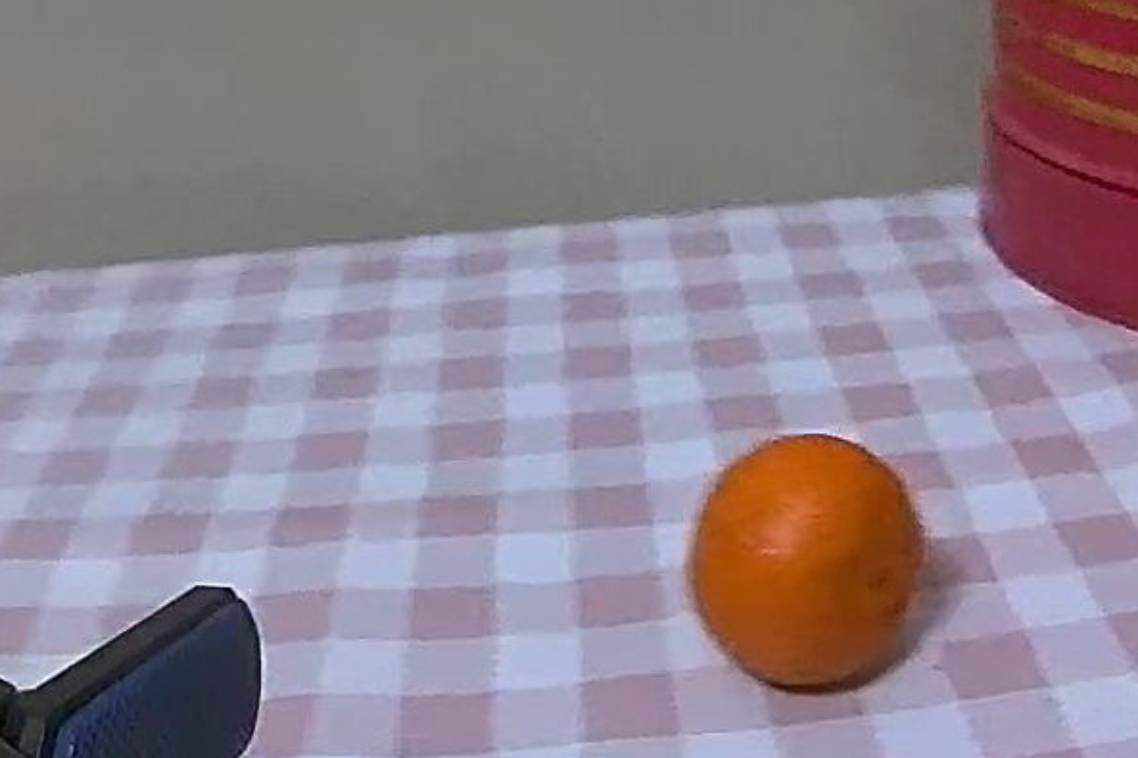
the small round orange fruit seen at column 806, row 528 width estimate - 3.4 centimeters.
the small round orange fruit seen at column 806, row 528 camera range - 20.8 centimeters.
